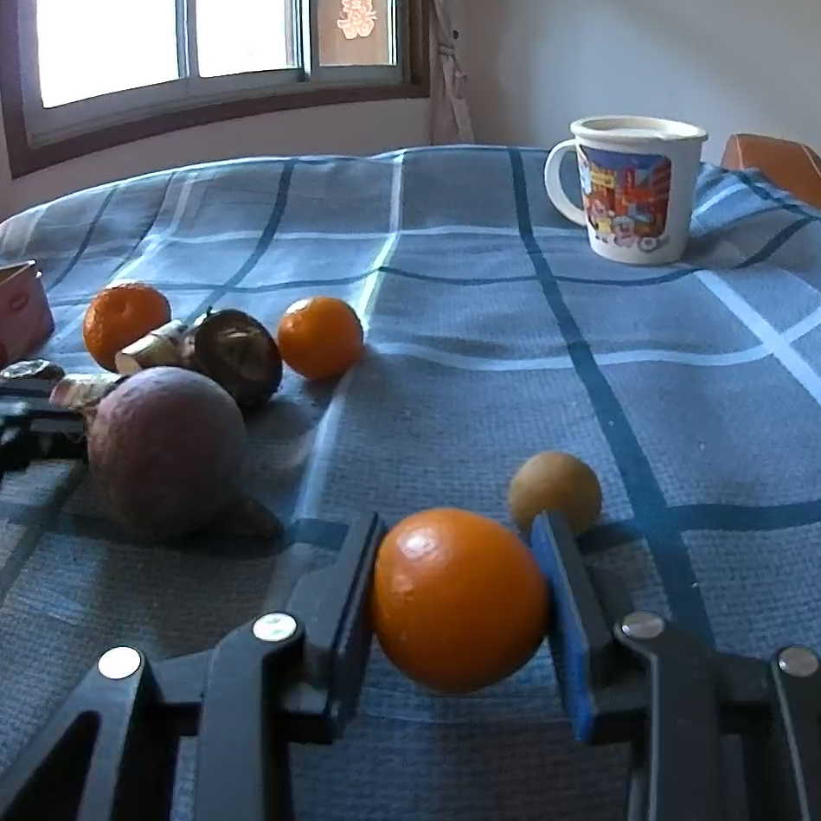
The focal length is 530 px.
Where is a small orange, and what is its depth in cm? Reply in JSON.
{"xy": [458, 598], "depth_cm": 8.4}
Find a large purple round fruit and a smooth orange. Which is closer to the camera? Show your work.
Large purple round fruit: at (165, 449), depth ~ 12.0 cm
Smooth orange: at (319, 336), depth ~ 20.8 cm
Depths: 12.0 < 20.8
Answer: large purple round fruit
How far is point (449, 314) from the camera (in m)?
0.274
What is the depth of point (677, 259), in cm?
35.4
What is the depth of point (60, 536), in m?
0.138
